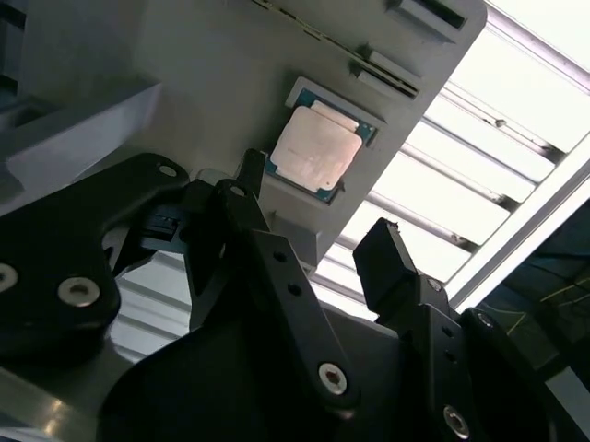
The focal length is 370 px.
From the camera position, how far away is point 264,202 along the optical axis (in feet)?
0.80

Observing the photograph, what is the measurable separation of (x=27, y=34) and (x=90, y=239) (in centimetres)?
19.8

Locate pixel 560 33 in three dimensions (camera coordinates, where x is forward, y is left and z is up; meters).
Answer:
(0.196, -0.144, 0.101)

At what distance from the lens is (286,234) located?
23.5 centimetres

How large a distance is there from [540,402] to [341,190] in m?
0.16

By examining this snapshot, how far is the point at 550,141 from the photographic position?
0.740ft

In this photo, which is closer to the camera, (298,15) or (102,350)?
(102,350)

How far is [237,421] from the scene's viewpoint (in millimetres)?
58

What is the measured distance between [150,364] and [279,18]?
0.605 ft

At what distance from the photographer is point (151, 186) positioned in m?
0.09

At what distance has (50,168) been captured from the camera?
12.5 centimetres

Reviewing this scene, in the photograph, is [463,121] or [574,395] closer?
[463,121]

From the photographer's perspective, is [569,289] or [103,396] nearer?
[103,396]

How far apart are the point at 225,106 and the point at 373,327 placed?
166 mm

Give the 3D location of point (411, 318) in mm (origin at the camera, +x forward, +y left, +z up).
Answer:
(100, -32, -27)

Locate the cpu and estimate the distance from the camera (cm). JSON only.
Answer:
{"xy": [316, 152], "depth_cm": 21.0}

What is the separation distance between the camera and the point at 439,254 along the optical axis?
26.9 centimetres

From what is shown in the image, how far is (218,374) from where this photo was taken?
0.209ft
